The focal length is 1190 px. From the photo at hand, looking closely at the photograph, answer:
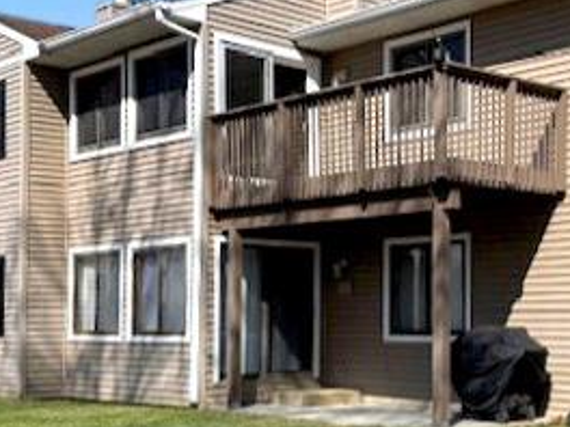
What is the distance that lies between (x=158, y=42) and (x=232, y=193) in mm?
2886

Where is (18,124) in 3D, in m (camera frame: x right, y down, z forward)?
(-4.20, -1.42, 19.21)

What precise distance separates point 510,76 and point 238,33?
4.43 m

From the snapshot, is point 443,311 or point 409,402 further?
point 409,402

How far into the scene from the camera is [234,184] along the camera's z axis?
606 inches

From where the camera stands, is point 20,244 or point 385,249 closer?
point 385,249

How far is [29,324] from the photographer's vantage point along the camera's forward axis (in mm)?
18637

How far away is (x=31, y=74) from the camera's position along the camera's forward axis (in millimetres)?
19116

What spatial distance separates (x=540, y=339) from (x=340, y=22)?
501 centimetres

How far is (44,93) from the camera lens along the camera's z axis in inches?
759

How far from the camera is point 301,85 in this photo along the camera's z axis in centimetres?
1709

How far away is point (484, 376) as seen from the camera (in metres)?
13.0

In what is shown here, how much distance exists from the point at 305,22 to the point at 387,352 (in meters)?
4.91

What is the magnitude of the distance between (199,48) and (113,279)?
13.2ft

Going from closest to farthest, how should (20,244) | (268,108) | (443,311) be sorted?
1. (443,311)
2. (268,108)
3. (20,244)

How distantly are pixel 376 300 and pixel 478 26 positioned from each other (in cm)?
389

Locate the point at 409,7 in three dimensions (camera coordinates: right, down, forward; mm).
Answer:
(1562, -2596, 14820)

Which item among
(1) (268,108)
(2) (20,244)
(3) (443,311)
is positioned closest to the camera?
(3) (443,311)

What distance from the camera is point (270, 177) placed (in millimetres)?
14715

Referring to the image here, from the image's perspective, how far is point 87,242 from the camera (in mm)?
18560

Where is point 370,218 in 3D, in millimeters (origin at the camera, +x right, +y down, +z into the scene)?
(1077, 67, 14910)

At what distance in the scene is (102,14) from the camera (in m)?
21.6
